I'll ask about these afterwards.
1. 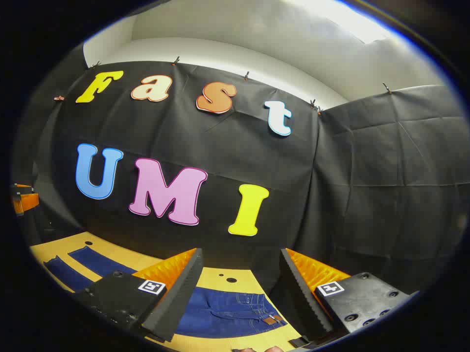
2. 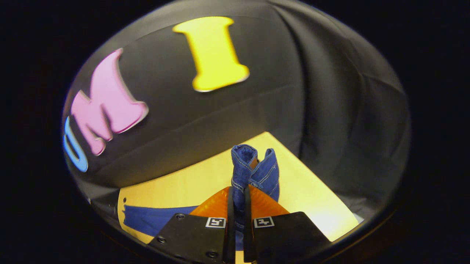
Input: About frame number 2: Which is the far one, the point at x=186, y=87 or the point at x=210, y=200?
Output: the point at x=186, y=87
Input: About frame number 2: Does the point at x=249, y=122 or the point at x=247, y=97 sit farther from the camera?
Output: the point at x=249, y=122
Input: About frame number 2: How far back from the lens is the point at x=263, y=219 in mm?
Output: 62 mm
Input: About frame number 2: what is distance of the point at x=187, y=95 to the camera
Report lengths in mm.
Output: 306 mm
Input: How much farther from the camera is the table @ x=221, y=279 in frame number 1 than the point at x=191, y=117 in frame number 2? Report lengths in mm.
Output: 262 mm
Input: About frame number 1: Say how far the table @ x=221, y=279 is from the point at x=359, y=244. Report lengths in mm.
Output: 695 mm
